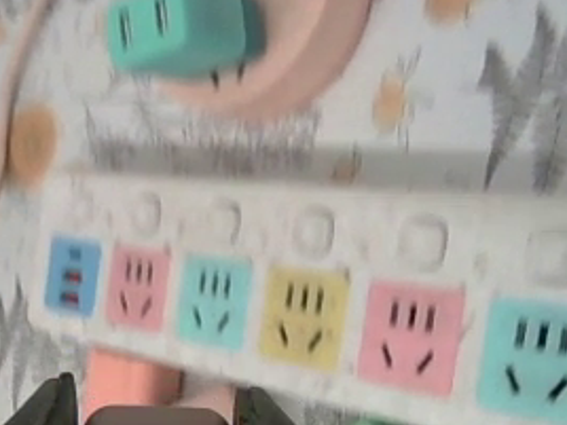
Camera distance of the spot at pixel (309, 275) in inches? Reply in plain English.
The camera is separated from the spot at pixel (309, 275) by 11.9in.
Is the gap between the camera and the spot at pixel (261, 320) smaller than 30in?
Yes
Is it the spot at pixel (462, 106) or the spot at pixel (117, 130) that's farther from the camera? Reply in plain English.
Looking at the spot at pixel (462, 106) and the spot at pixel (117, 130), the one further back is the spot at pixel (117, 130).
Find the distance between the spot at pixel (536, 140) and the camera. [inches] Reply in plain English.
In this image, the depth of the spot at pixel (536, 140) is roughly 11.6in.
Between the spot at pixel (477, 182) and the spot at pixel (462, 106), how far is it in inches? Reply in plain English.
Measured point to point, the spot at pixel (462, 106) and the spot at pixel (477, 182) are 1.1in apart.
Determine the distance from the spot at pixel (309, 275) to the spot at pixel (117, 130). [inches] Reply in plain English.
The actual distance between the spot at pixel (309, 275) and the spot at pixel (117, 130) is close to 6.1in.
